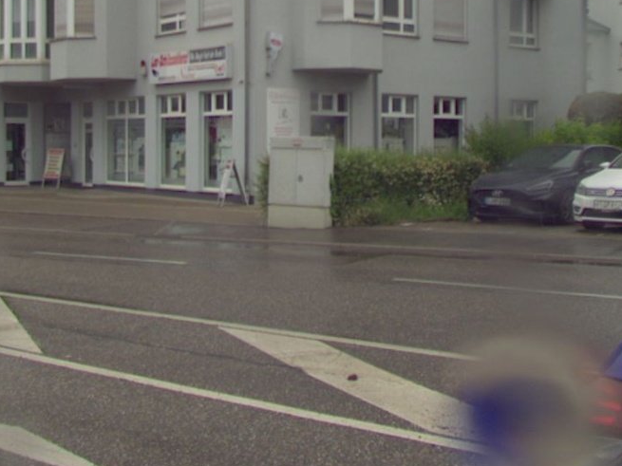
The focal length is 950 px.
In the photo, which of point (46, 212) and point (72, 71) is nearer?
point (46, 212)

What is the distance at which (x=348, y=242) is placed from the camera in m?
16.9

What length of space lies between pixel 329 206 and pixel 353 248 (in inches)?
39.7

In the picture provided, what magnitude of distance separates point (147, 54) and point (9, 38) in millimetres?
4473

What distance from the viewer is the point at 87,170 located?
2863cm

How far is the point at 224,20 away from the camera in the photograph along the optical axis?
2247 centimetres

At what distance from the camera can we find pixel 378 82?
24.3 metres

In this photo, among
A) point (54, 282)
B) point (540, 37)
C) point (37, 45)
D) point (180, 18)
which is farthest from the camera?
point (540, 37)

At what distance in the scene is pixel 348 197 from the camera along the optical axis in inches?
664

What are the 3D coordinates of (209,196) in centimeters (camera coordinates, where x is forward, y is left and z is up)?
(2326, 253, 87)

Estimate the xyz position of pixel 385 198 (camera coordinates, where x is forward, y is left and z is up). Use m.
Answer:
(17.53, -1.34, 0.62)

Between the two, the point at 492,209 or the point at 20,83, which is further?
the point at 20,83

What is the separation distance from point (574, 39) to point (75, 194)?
16198 mm

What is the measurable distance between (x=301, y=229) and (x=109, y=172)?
12509mm

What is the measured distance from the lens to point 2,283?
1066cm

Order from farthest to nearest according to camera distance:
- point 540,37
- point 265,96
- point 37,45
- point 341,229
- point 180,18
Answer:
point 540,37
point 37,45
point 180,18
point 265,96
point 341,229

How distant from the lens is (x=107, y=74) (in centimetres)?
2493

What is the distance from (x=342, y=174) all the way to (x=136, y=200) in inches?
375

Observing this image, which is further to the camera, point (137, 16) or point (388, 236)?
point (137, 16)

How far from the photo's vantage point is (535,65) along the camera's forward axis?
2881 cm

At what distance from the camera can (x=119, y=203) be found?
945 inches

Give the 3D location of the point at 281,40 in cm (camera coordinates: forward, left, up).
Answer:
(2194, 70, 438)

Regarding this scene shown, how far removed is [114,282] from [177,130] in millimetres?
15322
